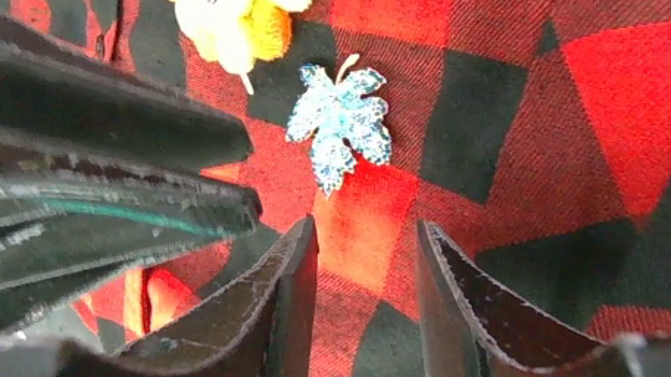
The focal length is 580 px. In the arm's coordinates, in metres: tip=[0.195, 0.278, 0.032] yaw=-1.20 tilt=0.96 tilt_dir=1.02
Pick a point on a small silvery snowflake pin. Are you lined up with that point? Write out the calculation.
Small silvery snowflake pin: pixel (333, 108)
Spot straight below the gripper: (401, 221)
Gap right in the image ≈ -0.024 m
Gap up in the image ≈ 0.031 m
Image right, in the arm's axes = (cos(yaw), sin(yaw)) = (cos(-1.20), sin(-1.20)) = (0.362, -0.932)
Image up, in the arm's axes = (-sin(yaw), cos(yaw)) = (0.932, 0.362)
Move = gap right × image right + gap up × image up = -0.024 × (0.362, -0.932) + 0.031 × (0.932, 0.362) = (0.020, 0.034) m
Target = tip + move = (0.195, 0.278) + (0.020, 0.034) = (0.215, 0.312) m
Distance to move = √(0.020² + 0.034²) = 0.039 m
Lined up (within 0.02 m)? 0.039 ≥ 0.02, so no
